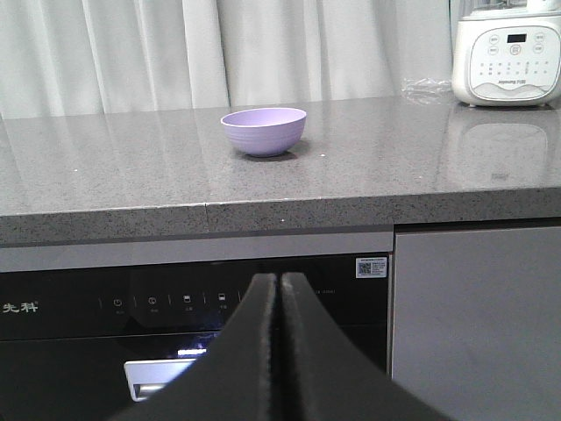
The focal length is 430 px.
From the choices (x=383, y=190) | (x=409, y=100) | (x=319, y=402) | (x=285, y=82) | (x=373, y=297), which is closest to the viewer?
(x=319, y=402)

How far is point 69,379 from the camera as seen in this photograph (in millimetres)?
645

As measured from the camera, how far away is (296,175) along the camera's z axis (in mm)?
577

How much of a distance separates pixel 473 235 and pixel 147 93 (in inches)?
34.27

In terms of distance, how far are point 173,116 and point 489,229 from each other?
746 mm

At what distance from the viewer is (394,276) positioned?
563 mm

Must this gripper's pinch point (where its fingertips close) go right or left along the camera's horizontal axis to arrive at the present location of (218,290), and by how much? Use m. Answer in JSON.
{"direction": "left", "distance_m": 0.080}

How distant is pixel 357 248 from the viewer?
552 mm

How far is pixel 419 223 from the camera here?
1.760 feet

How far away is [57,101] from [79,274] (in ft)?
2.371

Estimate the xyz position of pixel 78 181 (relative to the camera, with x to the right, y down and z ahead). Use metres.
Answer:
(-0.284, -0.024, 0.623)

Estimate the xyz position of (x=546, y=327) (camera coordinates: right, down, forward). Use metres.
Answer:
(0.354, 0.171, 0.580)

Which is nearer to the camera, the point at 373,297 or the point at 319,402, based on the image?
the point at 319,402

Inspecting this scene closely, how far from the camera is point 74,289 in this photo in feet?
1.915

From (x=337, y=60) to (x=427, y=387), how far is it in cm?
75.4

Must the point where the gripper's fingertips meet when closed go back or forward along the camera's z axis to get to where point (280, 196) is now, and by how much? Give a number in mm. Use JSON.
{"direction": "forward", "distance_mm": 393}

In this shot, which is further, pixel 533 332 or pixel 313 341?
pixel 533 332

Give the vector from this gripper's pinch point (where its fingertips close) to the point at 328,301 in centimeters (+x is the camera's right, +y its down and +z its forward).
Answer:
(6.6, 10.8, 46.3)

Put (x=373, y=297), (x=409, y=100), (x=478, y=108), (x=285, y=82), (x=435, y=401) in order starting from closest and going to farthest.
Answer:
(x=373, y=297) < (x=435, y=401) < (x=478, y=108) < (x=409, y=100) < (x=285, y=82)

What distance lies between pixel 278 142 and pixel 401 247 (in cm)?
22.7

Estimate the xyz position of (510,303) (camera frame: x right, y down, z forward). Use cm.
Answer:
(29.9, 13.7, 56.8)

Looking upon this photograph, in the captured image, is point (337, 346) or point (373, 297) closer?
point (337, 346)

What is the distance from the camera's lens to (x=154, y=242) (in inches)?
21.54

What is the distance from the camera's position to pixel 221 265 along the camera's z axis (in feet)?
1.852

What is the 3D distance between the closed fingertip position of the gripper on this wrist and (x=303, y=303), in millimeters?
24

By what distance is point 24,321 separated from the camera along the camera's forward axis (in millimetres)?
606

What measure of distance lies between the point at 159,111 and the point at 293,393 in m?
1.083
